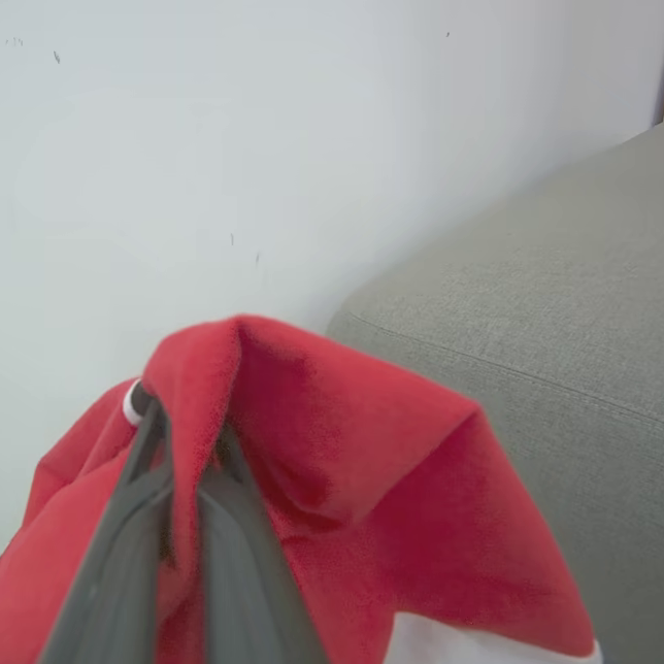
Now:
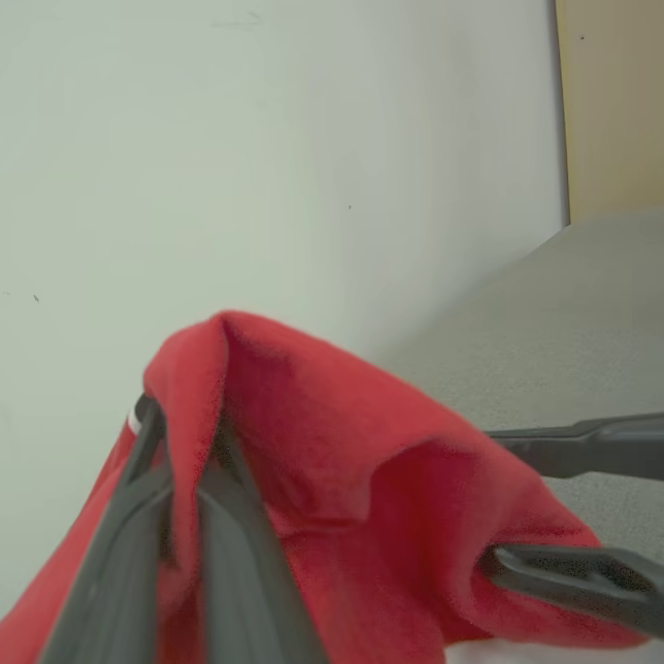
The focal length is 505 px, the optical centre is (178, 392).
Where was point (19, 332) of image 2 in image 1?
[58, 90]
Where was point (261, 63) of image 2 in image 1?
out of view
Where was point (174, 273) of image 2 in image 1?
[257, 51]
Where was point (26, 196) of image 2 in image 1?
out of view
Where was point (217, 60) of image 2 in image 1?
out of view
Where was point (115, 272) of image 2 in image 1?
[186, 32]
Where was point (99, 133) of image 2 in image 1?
out of view
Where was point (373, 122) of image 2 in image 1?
out of view
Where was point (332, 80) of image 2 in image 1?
out of view
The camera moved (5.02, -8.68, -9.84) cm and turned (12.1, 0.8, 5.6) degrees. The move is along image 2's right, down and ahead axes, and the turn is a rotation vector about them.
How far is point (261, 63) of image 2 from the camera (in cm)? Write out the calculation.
In image 1: out of view, so can't triangulate
Depth by eye: about 68.8 cm
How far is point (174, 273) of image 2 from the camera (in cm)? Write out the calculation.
In image 1: (257, 51)
Lens distortion: too large to triangulate
Depth by eye: about 68.4 cm
